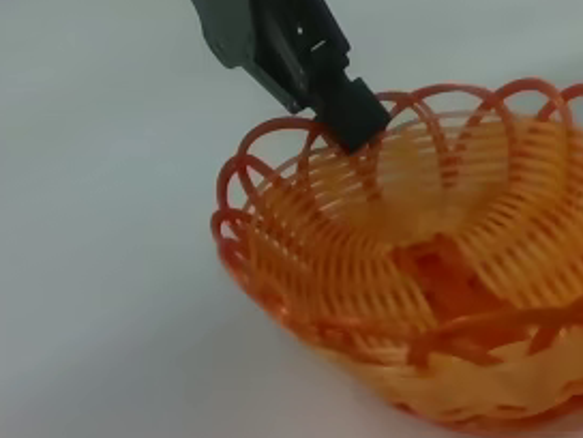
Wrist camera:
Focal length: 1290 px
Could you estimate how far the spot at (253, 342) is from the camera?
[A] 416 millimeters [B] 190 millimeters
[A] 416 millimeters

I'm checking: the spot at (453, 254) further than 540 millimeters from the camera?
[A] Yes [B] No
[B] No

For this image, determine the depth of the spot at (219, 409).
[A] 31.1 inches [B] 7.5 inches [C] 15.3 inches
[C] 15.3 inches

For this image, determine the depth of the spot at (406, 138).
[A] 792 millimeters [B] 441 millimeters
[B] 441 millimeters

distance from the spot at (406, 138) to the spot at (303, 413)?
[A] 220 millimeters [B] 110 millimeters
[B] 110 millimeters

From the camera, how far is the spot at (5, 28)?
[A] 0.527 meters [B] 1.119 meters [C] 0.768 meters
[C] 0.768 meters

